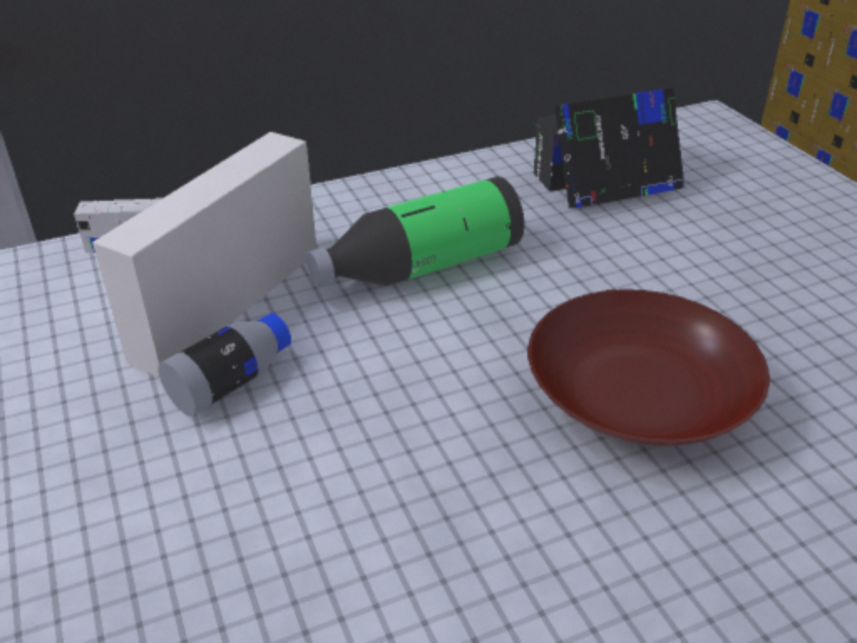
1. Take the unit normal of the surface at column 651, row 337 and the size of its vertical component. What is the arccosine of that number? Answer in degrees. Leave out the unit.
30
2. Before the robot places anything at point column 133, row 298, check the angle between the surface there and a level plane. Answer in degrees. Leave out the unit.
89
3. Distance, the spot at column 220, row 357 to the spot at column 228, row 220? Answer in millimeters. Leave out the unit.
121
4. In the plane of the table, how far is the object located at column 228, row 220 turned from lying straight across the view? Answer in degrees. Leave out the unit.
60
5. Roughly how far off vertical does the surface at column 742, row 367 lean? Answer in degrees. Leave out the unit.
44
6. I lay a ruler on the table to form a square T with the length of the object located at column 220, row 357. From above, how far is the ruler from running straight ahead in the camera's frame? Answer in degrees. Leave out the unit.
47
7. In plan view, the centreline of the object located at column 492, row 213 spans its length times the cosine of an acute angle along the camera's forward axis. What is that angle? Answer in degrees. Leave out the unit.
62
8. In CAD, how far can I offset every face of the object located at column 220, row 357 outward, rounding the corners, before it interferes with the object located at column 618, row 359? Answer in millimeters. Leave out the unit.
186
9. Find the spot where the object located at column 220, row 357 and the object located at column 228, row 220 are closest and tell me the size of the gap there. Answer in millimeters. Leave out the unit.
20
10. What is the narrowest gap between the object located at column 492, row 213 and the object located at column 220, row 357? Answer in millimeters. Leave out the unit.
62
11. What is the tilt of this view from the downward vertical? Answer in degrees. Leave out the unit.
52
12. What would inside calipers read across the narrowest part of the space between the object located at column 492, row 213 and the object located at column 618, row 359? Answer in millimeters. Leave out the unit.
113
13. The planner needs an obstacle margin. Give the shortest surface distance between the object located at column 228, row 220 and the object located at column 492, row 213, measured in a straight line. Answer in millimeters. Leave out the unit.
31
